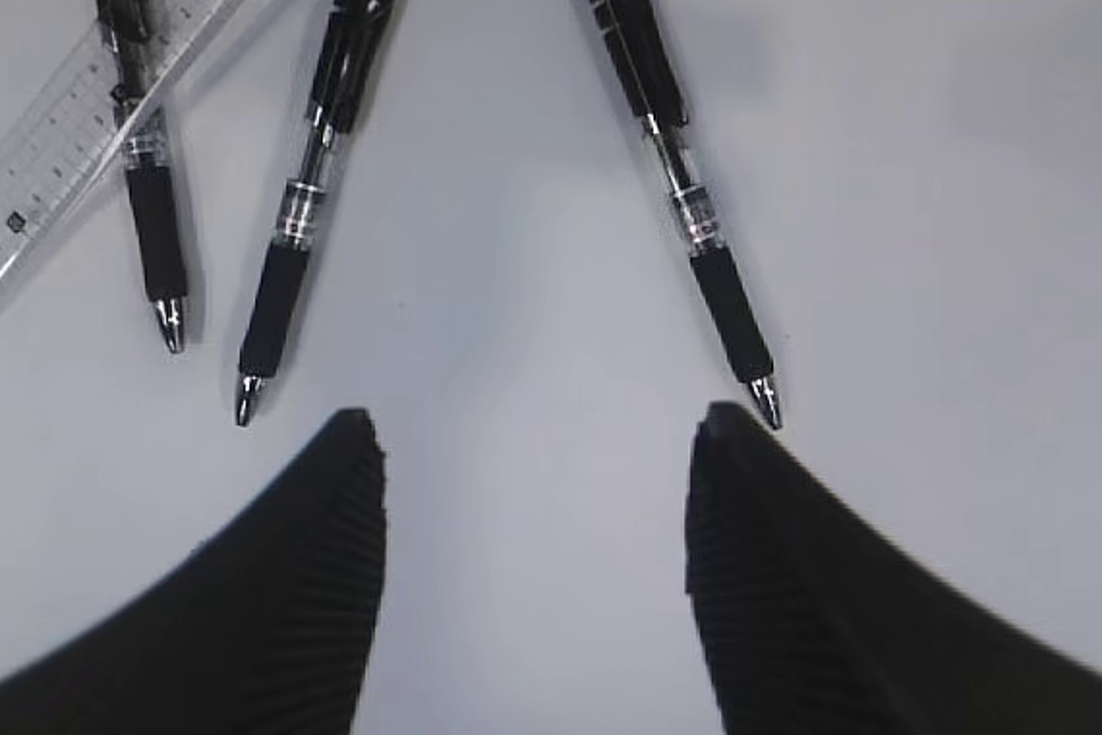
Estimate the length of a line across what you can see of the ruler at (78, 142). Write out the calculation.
Actual size ≈ 2.9 cm
Opposite edges: (31, 104), (108, 166)
Size in pixels = √((108 - 31)² + (166 - 104)²) = 99 px
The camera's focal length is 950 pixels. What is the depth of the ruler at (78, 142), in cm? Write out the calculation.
Depth = focal length · actual size / size in pixels = 950 · 2.9 / 99 = 27.8 cm
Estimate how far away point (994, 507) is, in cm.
27.5
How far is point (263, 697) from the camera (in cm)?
7.1
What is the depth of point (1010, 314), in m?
0.271
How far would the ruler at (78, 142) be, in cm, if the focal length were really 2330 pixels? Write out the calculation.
Depth = focal length · actual size / size in pixels = 2330 · 2.9 / 99 = 68.3 cm
